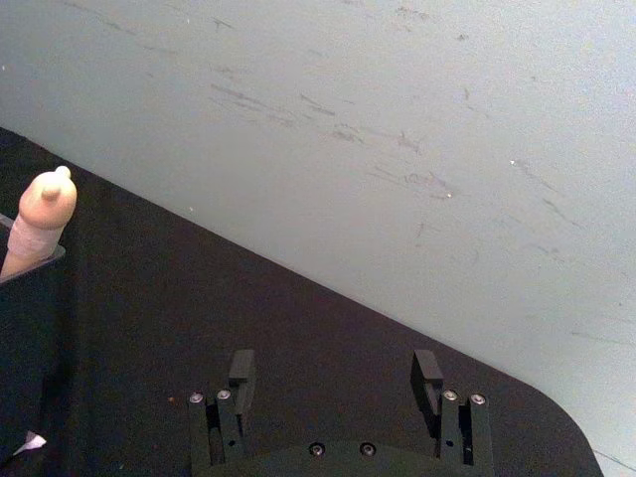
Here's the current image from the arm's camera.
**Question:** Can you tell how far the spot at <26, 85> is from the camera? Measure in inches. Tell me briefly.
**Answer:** Along the camera's viewing axis, the spot at <26, 85> is 18.7 inches out.

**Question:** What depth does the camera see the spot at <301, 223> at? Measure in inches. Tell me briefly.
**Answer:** The range from the camera to the spot at <301, 223> is 17.4 inches.

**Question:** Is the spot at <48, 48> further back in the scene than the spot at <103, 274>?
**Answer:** yes

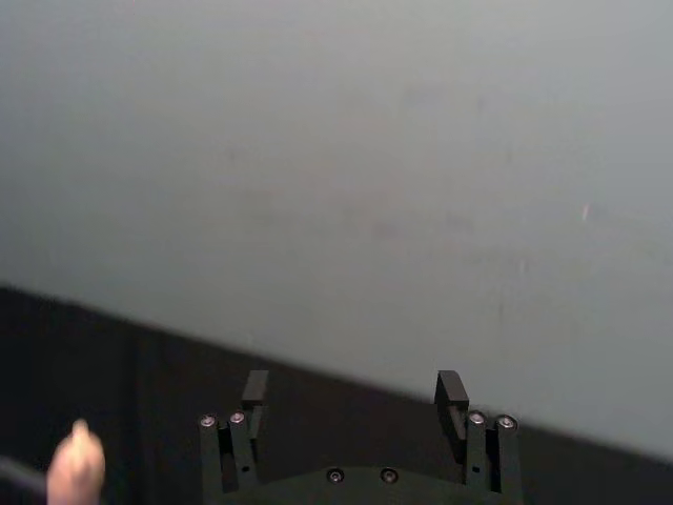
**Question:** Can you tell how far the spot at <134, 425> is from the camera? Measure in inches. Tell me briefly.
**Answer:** Along the camera's viewing axis, the spot at <134, 425> is 14.1 inches out.

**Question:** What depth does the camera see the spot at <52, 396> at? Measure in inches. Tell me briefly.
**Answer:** The range from the camera to the spot at <52, 396> is 15.1 inches.

